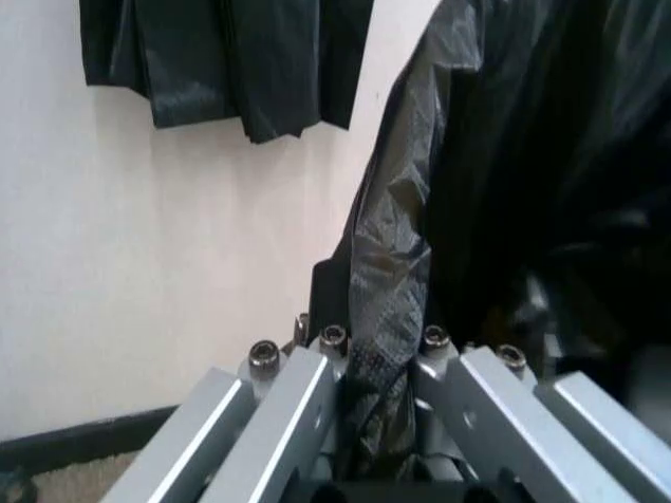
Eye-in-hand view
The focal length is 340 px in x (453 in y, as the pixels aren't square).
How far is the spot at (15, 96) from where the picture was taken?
12.4in
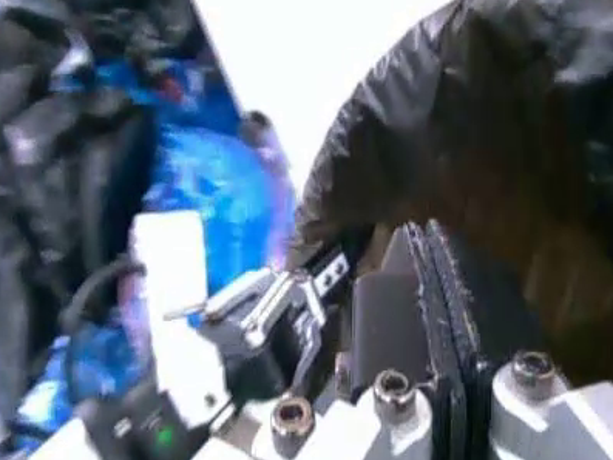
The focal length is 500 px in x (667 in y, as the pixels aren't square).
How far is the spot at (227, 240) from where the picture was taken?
27.1in
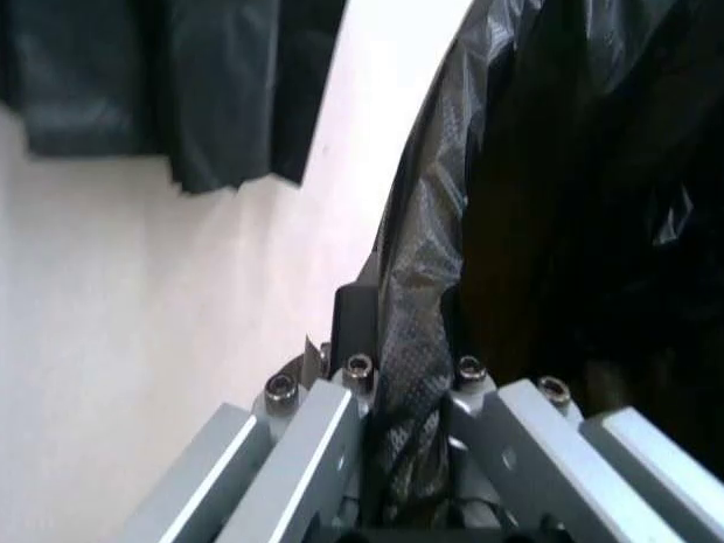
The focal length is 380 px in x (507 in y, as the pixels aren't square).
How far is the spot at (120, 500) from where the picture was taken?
16.1in
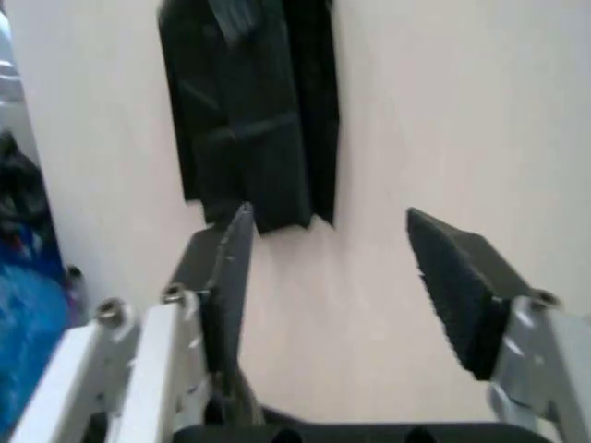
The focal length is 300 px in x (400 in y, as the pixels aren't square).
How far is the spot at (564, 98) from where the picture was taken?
13.3in
